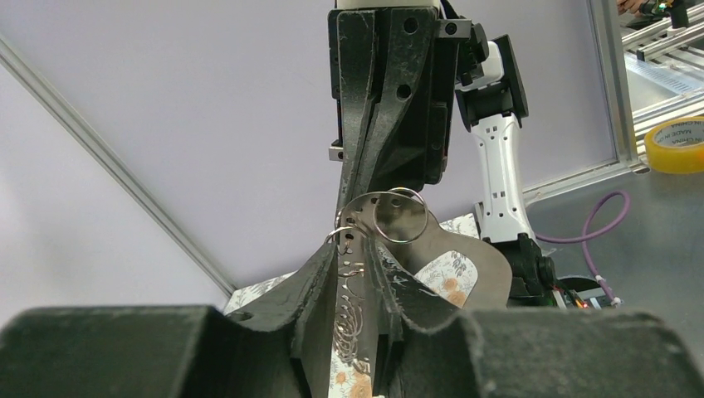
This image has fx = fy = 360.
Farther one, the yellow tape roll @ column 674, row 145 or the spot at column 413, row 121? The yellow tape roll @ column 674, row 145.
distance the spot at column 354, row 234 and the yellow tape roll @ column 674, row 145 70.6 centimeters.
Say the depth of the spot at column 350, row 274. 15.3 centimeters.
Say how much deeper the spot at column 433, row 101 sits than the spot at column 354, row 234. 4.2 centimeters.
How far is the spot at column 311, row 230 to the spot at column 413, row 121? 72.6 centimeters.
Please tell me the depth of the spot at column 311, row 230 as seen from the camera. 90.4 centimeters.
